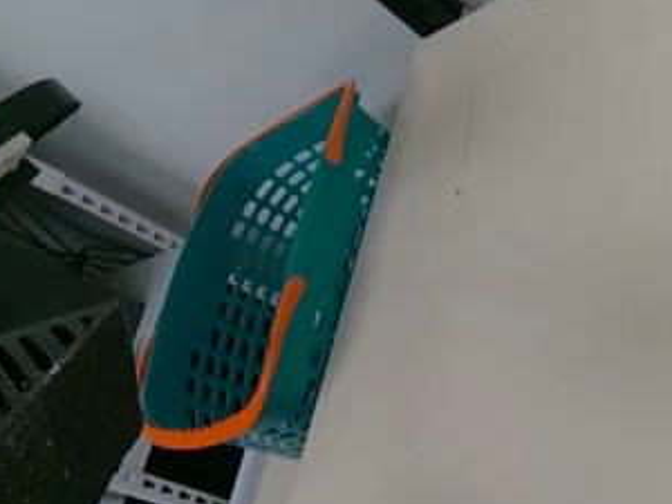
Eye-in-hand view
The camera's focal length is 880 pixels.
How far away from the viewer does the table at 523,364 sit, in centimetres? 60.1
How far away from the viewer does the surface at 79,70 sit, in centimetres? 127.4
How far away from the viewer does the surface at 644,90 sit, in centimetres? 62.8
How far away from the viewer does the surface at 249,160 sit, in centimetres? 107.7
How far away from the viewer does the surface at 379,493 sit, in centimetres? 66.3
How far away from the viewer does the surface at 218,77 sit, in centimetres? 119.4
